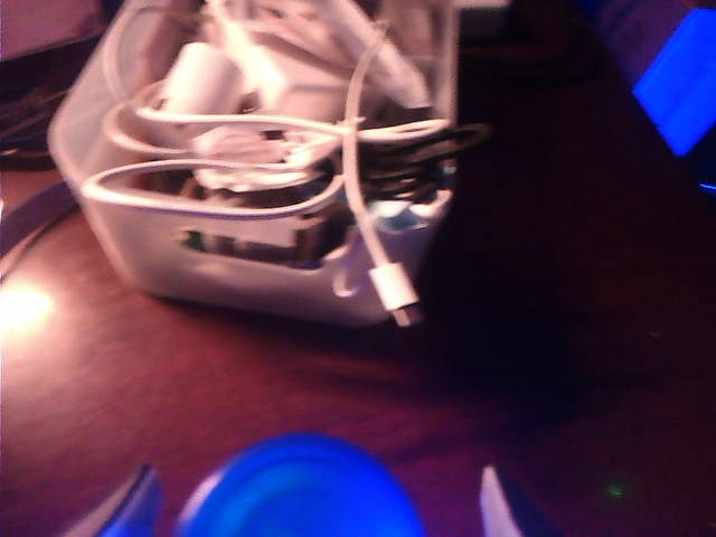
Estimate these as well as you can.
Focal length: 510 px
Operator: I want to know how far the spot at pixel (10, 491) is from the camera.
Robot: Approximately 0.199 m.
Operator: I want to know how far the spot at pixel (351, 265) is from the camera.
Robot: Approximately 0.199 m.
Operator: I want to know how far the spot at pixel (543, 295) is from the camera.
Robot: Approximately 0.284 m.
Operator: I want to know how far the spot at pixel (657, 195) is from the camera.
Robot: Approximately 0.338 m.
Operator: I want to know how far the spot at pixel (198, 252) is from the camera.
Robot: Approximately 0.209 m.
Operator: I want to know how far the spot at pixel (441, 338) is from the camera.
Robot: Approximately 0.261 m.
